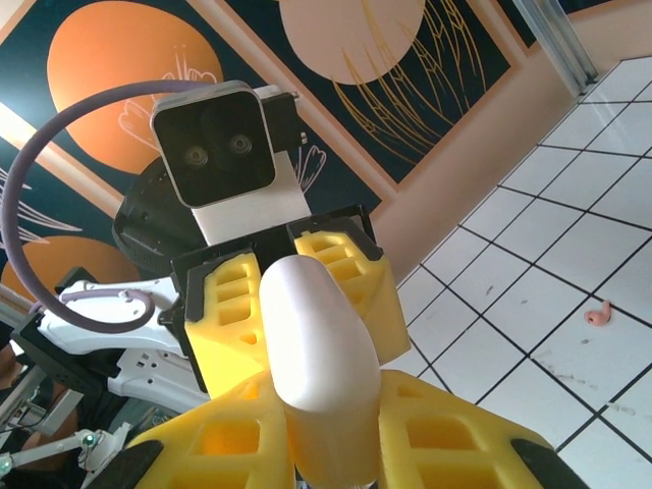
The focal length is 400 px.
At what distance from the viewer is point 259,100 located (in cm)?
15.5

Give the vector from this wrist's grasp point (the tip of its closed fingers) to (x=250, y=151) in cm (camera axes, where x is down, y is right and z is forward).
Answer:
(-7.4, -3.3, 7.0)

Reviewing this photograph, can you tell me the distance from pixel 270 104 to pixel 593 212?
52.9 centimetres

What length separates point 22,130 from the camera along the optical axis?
0.626 m

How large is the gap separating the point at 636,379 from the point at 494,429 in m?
0.413

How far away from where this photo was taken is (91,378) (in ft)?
1.438

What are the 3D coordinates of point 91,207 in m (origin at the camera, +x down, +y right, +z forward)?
(-0.071, -0.401, 0.683)

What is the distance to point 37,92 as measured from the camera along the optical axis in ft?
2.013

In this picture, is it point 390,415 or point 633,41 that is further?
point 633,41

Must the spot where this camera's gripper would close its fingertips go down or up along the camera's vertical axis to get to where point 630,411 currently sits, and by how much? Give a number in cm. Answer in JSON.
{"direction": "down", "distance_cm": 11.2}

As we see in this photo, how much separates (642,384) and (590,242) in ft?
0.644

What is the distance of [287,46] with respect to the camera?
2.197ft

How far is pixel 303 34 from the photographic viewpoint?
2.197 feet

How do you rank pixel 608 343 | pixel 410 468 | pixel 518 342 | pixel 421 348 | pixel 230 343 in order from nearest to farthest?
pixel 410 468, pixel 230 343, pixel 608 343, pixel 518 342, pixel 421 348

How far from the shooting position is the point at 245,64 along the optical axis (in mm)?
664

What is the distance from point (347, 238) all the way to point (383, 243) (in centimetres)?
66.4

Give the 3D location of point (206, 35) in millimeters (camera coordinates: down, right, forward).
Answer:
(-342, -191, 639)

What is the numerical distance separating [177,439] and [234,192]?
4.62 inches

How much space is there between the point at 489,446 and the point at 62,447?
58.3 cm

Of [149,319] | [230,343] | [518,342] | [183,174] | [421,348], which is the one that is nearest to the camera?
[230,343]

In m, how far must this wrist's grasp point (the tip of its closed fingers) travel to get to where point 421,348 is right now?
0.545

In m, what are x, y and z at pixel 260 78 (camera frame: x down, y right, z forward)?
(-0.286, -0.110, 0.676)

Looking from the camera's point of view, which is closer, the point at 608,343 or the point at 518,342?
the point at 608,343

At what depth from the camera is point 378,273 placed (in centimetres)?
12.9

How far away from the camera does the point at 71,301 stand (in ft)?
1.256

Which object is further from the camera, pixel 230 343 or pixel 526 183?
pixel 526 183

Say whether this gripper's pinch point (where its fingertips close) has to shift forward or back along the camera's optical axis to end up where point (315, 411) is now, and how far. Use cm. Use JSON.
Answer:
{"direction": "back", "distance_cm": 1.9}
